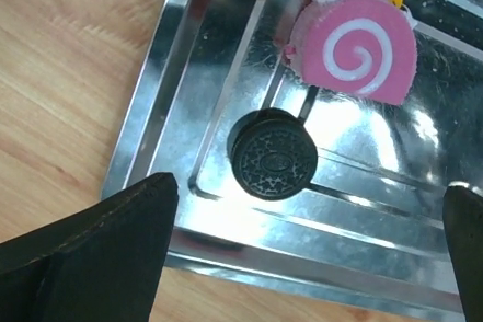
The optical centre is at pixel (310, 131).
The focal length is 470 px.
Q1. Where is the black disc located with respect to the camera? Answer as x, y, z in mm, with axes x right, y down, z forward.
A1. (-19, 12, 250)

